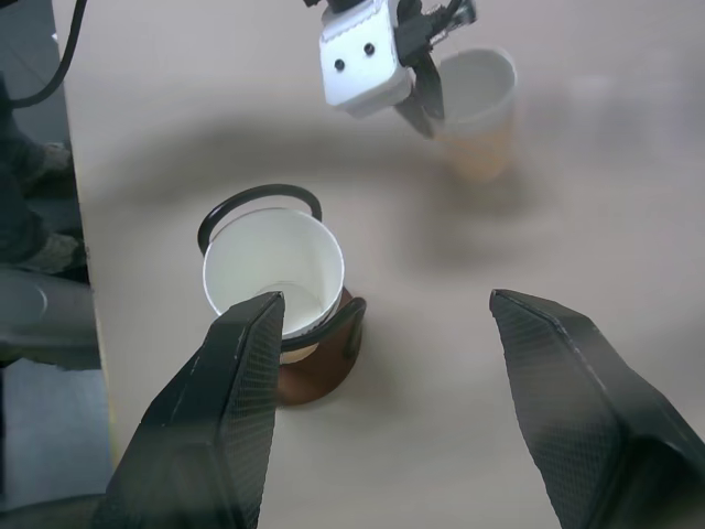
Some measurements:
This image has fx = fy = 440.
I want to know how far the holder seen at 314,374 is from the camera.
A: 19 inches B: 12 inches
B
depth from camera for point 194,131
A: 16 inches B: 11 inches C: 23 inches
A
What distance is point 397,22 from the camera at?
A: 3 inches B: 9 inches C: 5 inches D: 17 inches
B
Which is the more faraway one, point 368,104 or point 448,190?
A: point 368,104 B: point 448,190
B
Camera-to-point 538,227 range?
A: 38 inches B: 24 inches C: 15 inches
C
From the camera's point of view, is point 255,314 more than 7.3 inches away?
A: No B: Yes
A
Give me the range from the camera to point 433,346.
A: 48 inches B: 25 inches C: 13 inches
C
